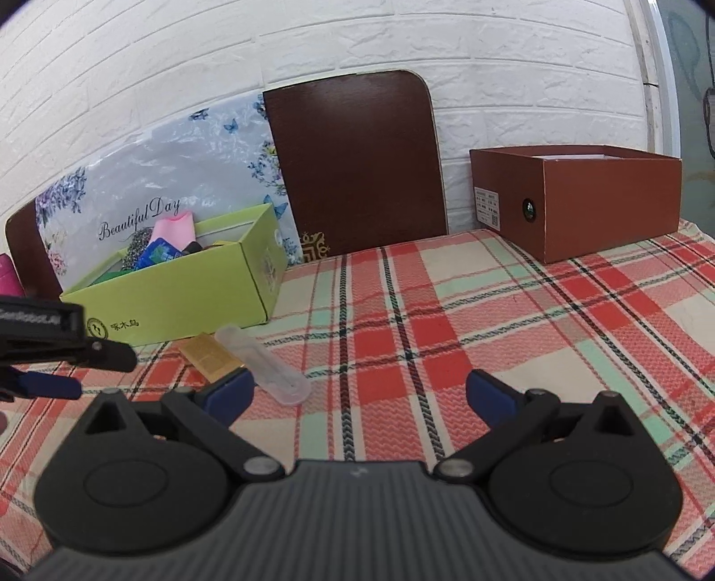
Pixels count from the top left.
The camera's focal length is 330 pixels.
Checking: how far is the white brick wall located at (224,54) from my camera right now, in inches? Digits only. 13.8
Estimate the distance from the camera to the red plaid cloth located at (514,340). Report lengths in inches. Digits only. 9.3
How much more remote from the camera is the spot at (613,142) than the spot at (488,289), in inches? Digits only. 5.1
how far is it the red plaid cloth located at (514,340) to the white brick wall located at (224,54)
Report lengths in inches. Digits only. 19.4
Estimate how far from the lens the spot at (470,274) is. Report lengths in inches. Digits only. 12.9
Which has more distance from the camera: the spot at (421,14) or the spot at (564,292)? spot at (421,14)
Depth estimate for the spot at (258,273), please. Report lengths in inches. Digits only. 12.7
How far does the camera sit from the spot at (469,64), in inches? Digits only. 14.9
